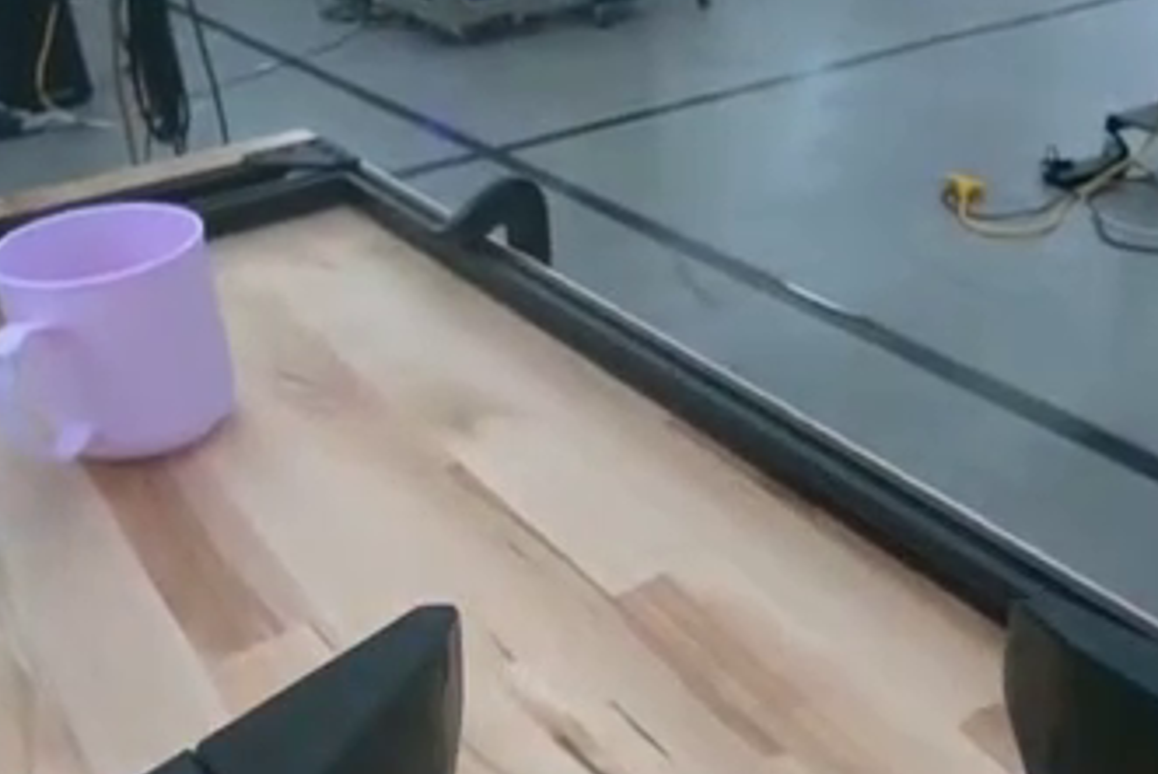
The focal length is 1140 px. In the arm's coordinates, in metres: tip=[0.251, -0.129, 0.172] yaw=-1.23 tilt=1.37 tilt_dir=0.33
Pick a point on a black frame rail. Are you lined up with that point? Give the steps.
Black frame rail: at (648, 344)
Where the gripper would land if lowered straight down: below the image
Gap right in the image ≈ 0.003 m
Gap up in the image ≈ 0.406 m
Image right, in the arm's axes = (cos(yaw), sin(yaw)) = (cos(-1.23), sin(-1.23)) = (0.334, -0.942)
Image up, in the arm's axes = (-sin(yaw), cos(yaw)) = (0.942, 0.334)
Move = gap right · image right + gap up · image up = 0.003 · (0.334, -0.942) + 0.406 · (0.942, 0.334) = (0.383, 0.133) m
Target = tip + move = (0.251, -0.129) + (0.383, 0.133) = (0.634, 0.004) m
Distance to move = √(0.383² + 0.133²) = 0.405 m
Lined up (within 0.02 m)? 0.405 ≥ 0.02, so no
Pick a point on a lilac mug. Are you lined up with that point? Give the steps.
Lilac mug: at (106, 330)
Where the gripper would land if lowered straight down: below the image
Gap right in the image ≈ -0.215 m
Gap up in the image ≈ 0.324 m
Image right, in the arm's axes = (cos(yaw), sin(yaw)) = (cos(-1.23), sin(-1.23)) = (0.334, -0.942)
Image up, in the arm's axes = (-sin(yaw), cos(yaw)) = (0.942, 0.334)
Move = gap right · image right + gap up · image up = -0.215 · (0.334, -0.942) + 0.324 · (0.942, 0.334) = (0.233, 0.311) m
Target = tip + move = (0.251, -0.129) + (0.233, 0.311) = (0.484, 0.182) m
Distance to move = √(0.233² + 0.311²) = 0.389 m
Lined up (within 0.02 m)? 0.389 ≥ 0.02, so no
